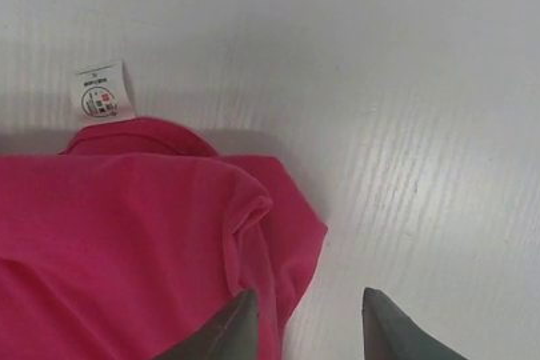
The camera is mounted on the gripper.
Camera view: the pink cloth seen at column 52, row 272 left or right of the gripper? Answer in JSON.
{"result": "left"}
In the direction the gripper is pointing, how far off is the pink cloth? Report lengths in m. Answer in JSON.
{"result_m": 0.045}
